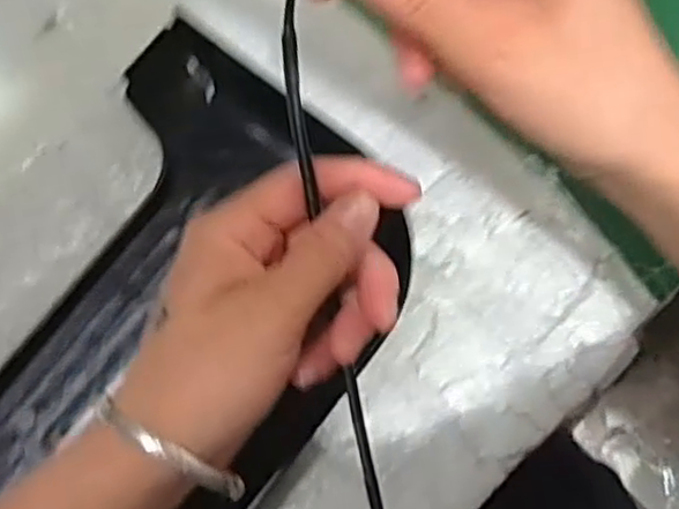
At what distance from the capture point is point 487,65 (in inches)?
9.34

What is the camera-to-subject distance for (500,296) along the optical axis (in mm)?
414

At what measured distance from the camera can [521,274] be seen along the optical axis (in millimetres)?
418

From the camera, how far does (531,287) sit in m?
0.416

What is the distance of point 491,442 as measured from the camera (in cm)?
39.6

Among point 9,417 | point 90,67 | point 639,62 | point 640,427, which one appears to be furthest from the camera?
point 640,427

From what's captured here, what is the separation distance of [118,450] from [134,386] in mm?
21

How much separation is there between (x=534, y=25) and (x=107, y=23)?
0.950 ft

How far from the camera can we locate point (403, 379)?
0.400m

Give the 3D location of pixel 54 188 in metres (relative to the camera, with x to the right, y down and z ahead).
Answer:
(-0.152, -0.035, 0.422)

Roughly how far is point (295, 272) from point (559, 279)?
0.203m

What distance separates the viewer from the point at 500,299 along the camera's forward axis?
1.355 ft

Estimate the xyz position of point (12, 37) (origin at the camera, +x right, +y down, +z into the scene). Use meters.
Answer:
(-0.182, -0.121, 0.436)

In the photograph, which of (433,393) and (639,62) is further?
(433,393)

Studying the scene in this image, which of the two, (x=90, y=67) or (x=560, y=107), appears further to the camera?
(x=90, y=67)

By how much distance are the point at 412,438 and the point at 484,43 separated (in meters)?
0.221

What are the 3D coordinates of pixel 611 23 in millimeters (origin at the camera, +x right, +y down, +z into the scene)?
(81, -68, 233)

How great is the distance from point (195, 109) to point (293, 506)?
209mm

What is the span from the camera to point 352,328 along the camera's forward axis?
0.272 m

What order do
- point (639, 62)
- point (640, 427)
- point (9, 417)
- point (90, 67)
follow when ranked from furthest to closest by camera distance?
point (640, 427), point (90, 67), point (9, 417), point (639, 62)

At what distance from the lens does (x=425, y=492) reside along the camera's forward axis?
0.389m

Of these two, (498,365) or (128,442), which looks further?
(498,365)

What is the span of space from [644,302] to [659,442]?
67.5cm
